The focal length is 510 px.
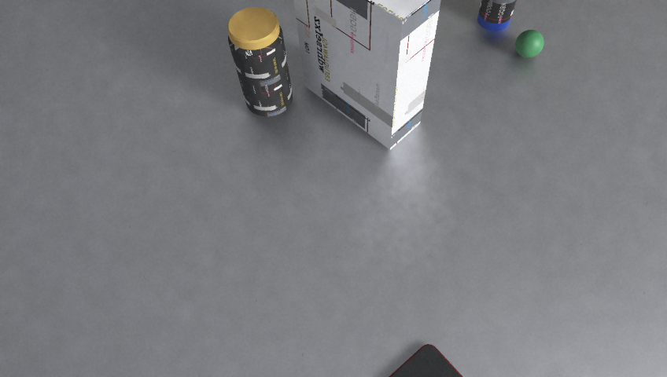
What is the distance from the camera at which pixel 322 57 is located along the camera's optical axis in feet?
2.20

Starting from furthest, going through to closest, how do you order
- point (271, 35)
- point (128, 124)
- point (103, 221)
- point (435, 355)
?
point (128, 124), point (103, 221), point (271, 35), point (435, 355)

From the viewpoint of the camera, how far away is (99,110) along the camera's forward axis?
75.5cm

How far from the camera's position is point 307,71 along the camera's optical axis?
0.72 metres

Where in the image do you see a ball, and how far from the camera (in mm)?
(529, 43), 743 mm

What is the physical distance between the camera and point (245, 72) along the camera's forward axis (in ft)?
2.16

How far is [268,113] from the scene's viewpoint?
0.72 meters

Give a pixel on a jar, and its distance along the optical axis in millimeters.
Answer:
(260, 60), 636 millimeters

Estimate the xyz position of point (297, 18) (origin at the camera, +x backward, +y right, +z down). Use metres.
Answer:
(-0.650, -0.045, -0.216)

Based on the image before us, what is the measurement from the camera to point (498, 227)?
0.63 m

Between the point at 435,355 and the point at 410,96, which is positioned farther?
the point at 410,96

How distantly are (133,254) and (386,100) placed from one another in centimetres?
36.4

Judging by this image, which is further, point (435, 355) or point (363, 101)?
point (363, 101)

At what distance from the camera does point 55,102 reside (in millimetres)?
766

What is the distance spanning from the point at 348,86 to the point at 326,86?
0.06m

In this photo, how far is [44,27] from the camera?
2.790ft

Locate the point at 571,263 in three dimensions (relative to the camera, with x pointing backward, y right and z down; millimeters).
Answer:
(-605, 280, 89)

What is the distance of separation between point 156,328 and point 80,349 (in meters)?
0.09

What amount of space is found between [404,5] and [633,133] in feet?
1.30
